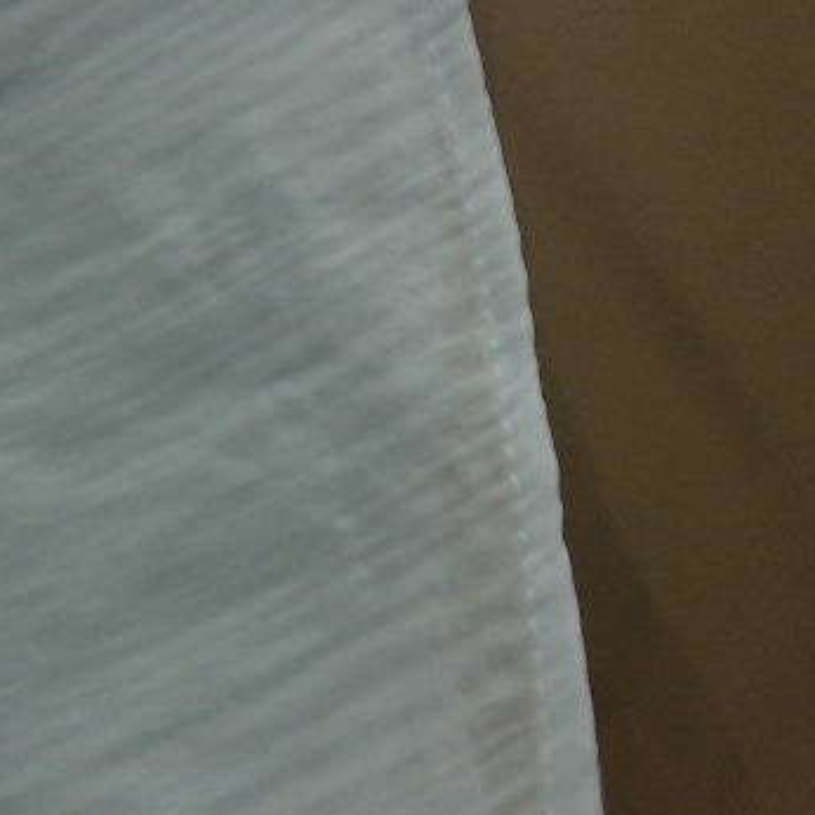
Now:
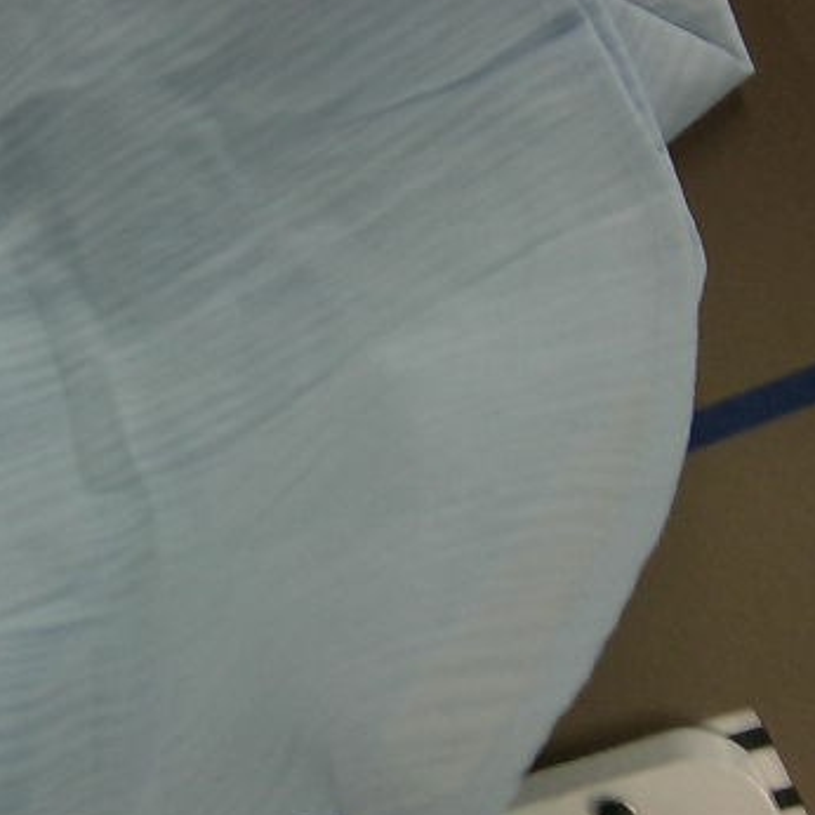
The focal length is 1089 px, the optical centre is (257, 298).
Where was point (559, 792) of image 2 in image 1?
out of view
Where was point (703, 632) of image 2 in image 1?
out of view
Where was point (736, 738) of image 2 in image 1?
out of view
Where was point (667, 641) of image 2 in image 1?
out of view
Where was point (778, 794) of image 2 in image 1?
out of view
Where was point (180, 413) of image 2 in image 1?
out of view
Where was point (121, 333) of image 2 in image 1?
out of view
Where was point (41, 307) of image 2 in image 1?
out of view
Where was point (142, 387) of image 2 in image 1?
out of view
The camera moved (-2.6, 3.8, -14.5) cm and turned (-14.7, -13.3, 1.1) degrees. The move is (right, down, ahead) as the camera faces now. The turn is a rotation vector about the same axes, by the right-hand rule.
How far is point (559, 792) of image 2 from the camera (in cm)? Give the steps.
Same point in image 1: out of view, so can't triangulate
Estimated depth: about 31.7 cm
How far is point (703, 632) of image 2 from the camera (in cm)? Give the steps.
Same point in image 1: out of view, so can't triangulate
Estimated depth: about 30.1 cm
